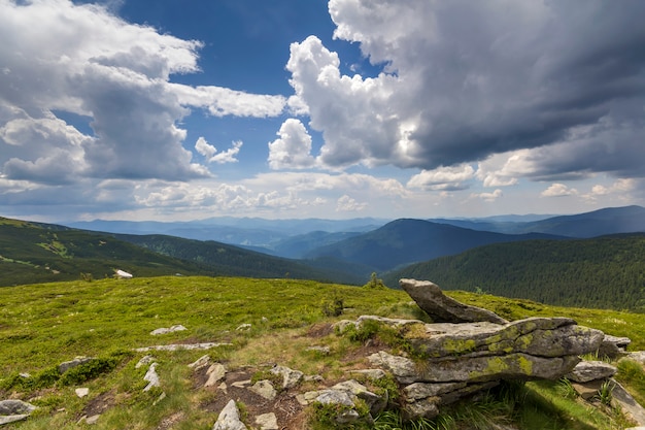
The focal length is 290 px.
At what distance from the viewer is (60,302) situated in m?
39.1

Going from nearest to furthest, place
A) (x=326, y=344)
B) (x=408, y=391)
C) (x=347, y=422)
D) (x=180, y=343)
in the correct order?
(x=347, y=422), (x=408, y=391), (x=326, y=344), (x=180, y=343)

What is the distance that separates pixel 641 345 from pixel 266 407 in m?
35.7

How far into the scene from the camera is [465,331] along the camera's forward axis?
47.3 feet

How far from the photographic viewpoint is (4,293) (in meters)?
51.4

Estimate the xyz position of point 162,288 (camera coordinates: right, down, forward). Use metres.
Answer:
(-27.82, 12.70, 49.84)

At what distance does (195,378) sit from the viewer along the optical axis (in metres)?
14.5

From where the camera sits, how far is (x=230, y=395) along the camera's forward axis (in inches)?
484

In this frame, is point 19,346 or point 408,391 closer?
point 408,391

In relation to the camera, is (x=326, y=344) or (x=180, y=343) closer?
(x=326, y=344)

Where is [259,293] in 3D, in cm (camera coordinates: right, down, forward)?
(-1026, 1268, 4650)

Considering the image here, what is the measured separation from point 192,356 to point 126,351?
536 centimetres

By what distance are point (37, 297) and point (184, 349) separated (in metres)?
43.1

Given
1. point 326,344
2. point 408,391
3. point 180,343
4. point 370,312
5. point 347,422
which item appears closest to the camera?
point 347,422

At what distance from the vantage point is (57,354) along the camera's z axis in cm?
2150

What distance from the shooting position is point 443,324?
630 inches

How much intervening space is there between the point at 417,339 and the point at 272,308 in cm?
2410

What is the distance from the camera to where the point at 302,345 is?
1778 centimetres

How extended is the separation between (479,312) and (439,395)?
21.2ft

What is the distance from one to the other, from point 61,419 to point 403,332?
16.2 m

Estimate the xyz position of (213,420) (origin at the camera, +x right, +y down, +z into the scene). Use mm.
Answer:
(-4035, 7611, 10656)

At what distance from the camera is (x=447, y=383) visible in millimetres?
13172
